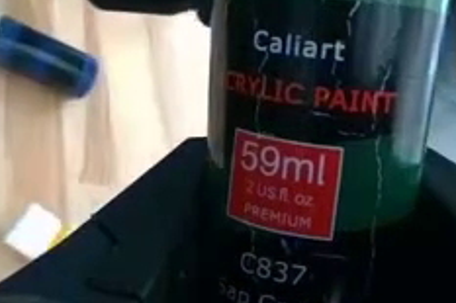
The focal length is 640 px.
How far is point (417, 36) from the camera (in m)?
0.078
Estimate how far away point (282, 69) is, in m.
0.077
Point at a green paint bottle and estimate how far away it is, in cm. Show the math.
Pixel: (333, 49)
Endpoints: (212, 57), (434, 77)
Apparent size = √((434 - 212)² + (77 - 57)²) = 223 px
True size ≈ 2.8 cm
Depth = focal length · true size / apparent size = 640 · 2.8 / 223 = 8.0 cm
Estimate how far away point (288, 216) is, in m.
0.078
